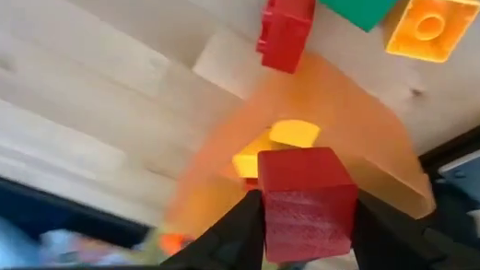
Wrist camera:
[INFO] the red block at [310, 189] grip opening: 2.9 centimetres
